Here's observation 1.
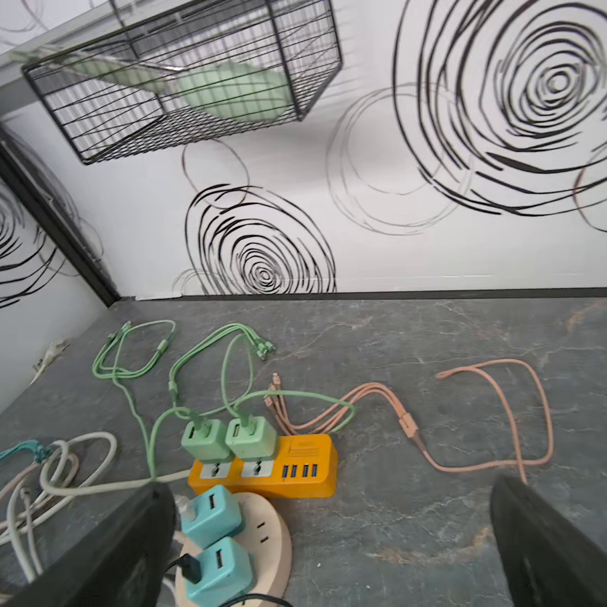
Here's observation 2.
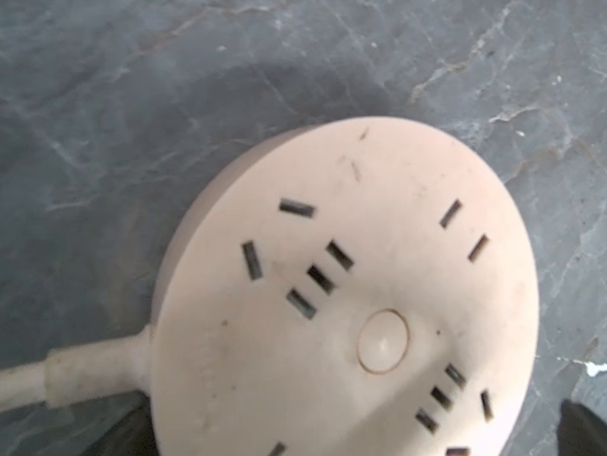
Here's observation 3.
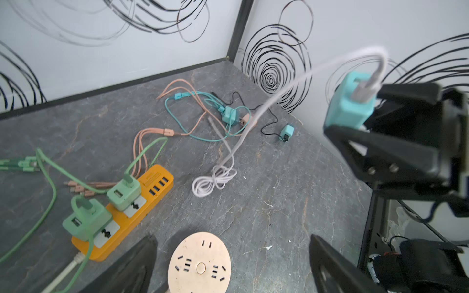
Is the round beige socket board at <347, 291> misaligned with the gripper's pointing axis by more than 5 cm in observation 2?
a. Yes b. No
b.
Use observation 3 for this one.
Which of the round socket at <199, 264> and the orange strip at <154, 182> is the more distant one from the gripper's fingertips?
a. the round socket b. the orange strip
b.
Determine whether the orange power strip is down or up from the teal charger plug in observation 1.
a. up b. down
a.
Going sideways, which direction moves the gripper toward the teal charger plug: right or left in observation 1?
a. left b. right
a.
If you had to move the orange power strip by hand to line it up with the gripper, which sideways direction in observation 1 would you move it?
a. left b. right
b.
